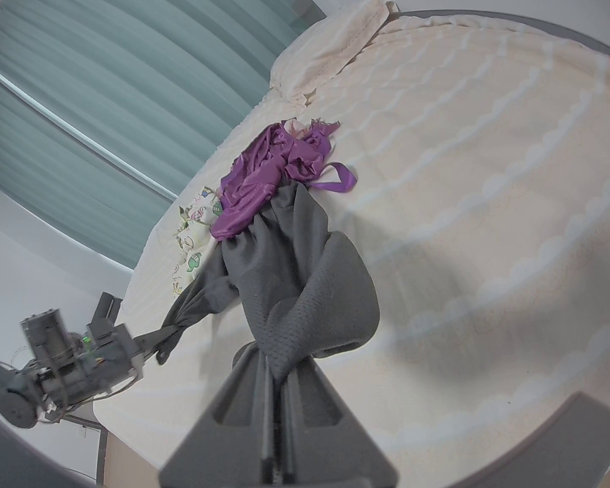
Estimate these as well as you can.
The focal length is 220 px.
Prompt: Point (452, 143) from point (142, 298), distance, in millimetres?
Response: approx. 1108 mm

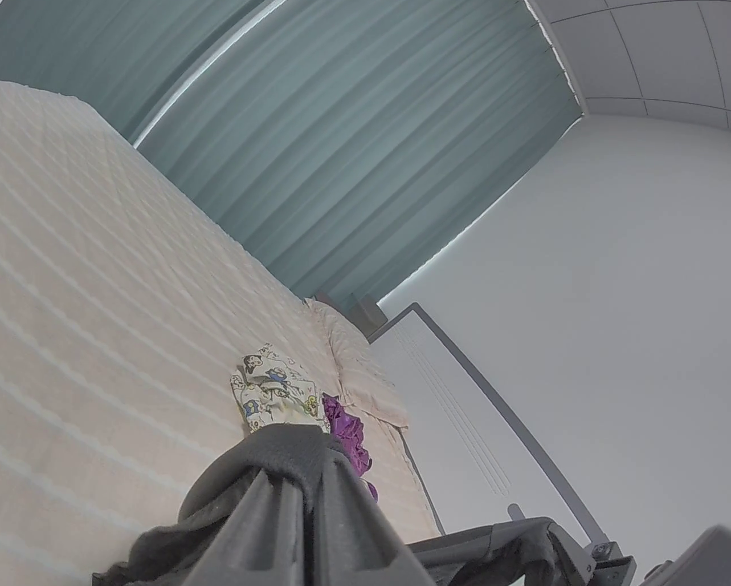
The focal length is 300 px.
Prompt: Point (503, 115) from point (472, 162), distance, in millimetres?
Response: approx. 416 mm

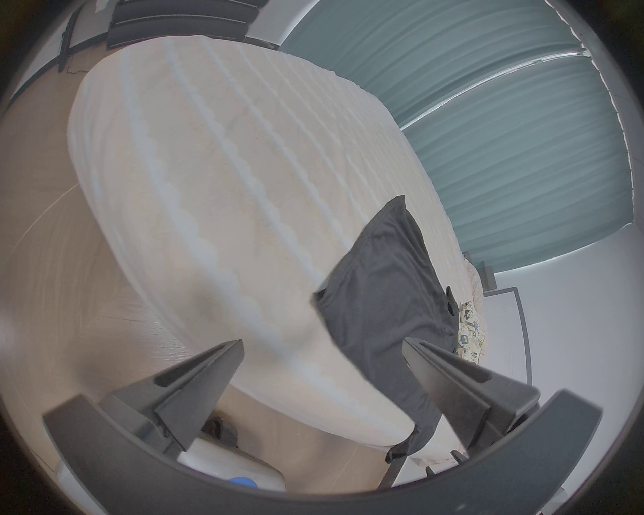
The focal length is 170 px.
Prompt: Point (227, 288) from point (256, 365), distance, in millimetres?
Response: approx. 72 mm

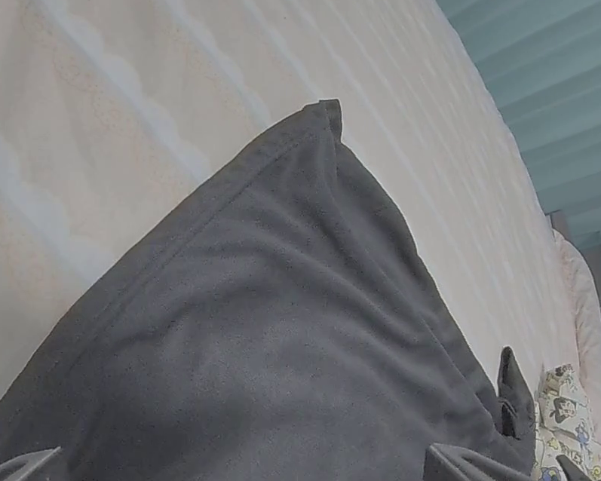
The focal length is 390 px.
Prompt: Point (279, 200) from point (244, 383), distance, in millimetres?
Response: approx. 101 mm

